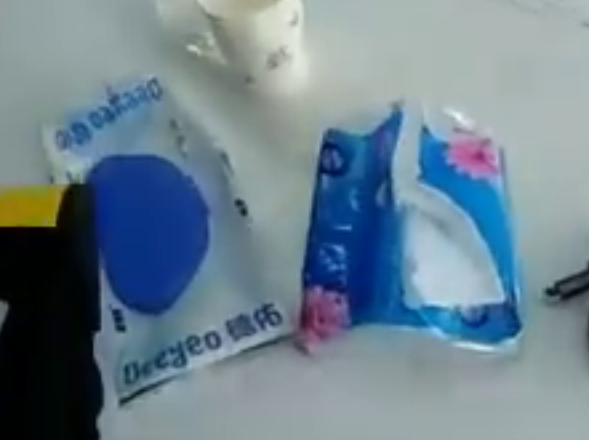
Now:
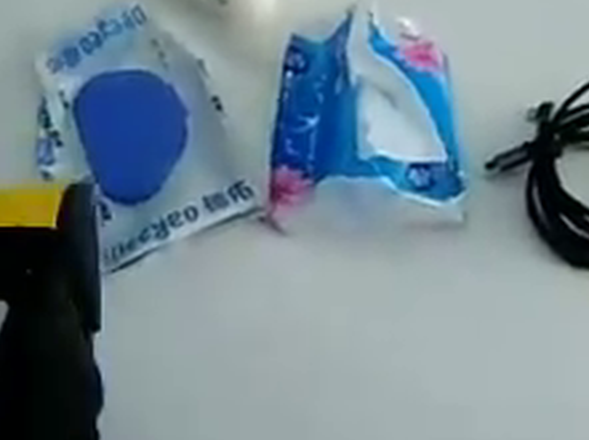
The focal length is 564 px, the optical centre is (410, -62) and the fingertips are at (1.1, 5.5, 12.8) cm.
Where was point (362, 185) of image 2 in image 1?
[407, 332]
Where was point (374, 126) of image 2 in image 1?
[422, 265]
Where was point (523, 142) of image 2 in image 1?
out of view
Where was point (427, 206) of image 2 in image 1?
[479, 351]
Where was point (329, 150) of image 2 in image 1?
[369, 284]
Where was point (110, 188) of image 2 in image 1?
[123, 291]
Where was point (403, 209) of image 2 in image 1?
[451, 352]
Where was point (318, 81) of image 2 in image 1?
[357, 186]
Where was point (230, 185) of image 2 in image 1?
[257, 307]
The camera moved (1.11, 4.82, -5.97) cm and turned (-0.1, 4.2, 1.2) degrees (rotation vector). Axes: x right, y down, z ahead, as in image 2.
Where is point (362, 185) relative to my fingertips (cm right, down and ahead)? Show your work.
Match in image 1: (407, 332)
Lens distortion: too large to triangulate
Depth ≈ 26.1 cm
Right of the camera ≈ -2.4 cm
Down from the camera ≈ 12.3 cm
From the fingertips = (right, down, depth) − fingertips = (-2.4, 12.3, 26.1) − (1.1, 5.5, 12.8) = (-3.5, 6.8, 13.3) cm
Between the fingers? no
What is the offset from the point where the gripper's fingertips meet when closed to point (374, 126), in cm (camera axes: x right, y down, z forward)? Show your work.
Match in image 1: (422, 265)
Lens distortion: too large to triangulate
Depth ≈ 27.9 cm
Right of the camera ≈ -1.9 cm
Down from the camera ≈ 9.7 cm
From the fingertips = (right, down, depth) − fingertips = (-1.9, 9.7, 27.9) − (1.1, 5.5, 12.8) = (-3.0, 4.2, 15.1) cm
Between the fingers? no
